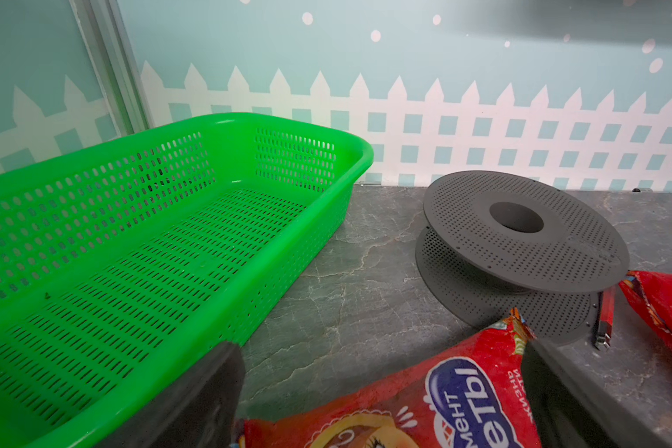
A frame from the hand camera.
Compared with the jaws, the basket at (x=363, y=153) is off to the left.
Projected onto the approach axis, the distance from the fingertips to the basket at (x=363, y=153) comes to 27.3 cm.
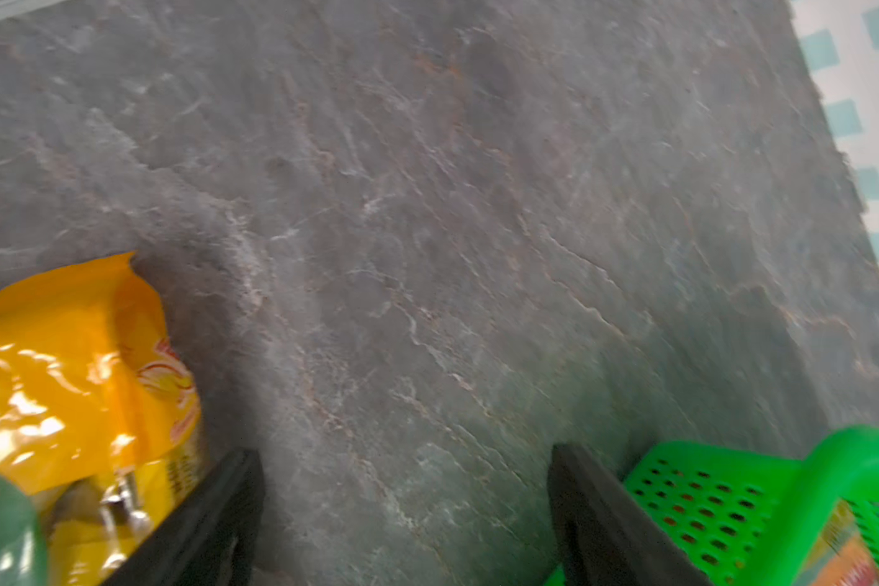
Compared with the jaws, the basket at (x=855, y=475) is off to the right.
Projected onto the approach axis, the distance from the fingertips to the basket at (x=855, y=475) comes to 4.3 cm.
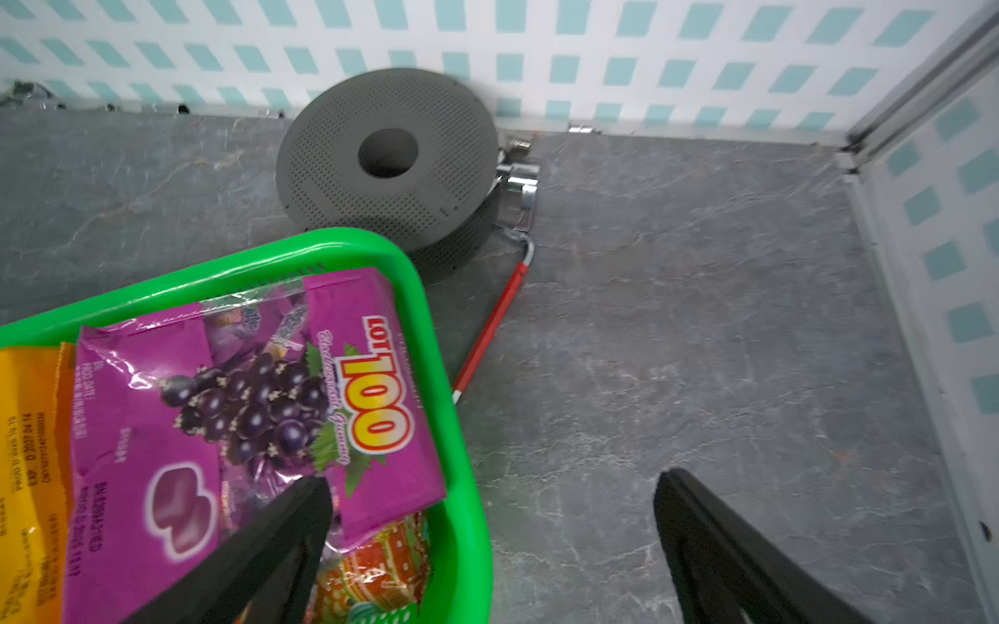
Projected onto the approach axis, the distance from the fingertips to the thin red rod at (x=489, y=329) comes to 20.8 cm.
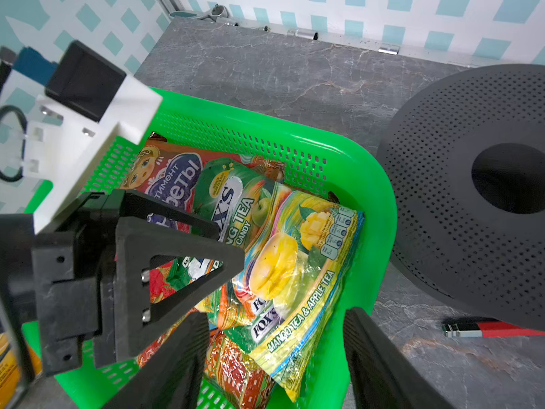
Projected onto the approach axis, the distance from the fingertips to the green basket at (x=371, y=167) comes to 11.0 cm.
